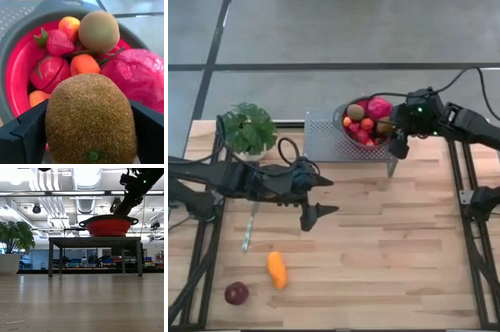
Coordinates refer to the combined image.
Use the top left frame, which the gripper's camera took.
Along the viewing direction, how far away is the brown kiwi at (90, 120)? Give it in millimeters. Just the number. 72
Along the viewing direction, how far away is the red colander at (20, 64)? Give it in millimeters. Just the number. 175
Does the ray from the fingers go within 30 mm of the red colander at (20, 64)? No.
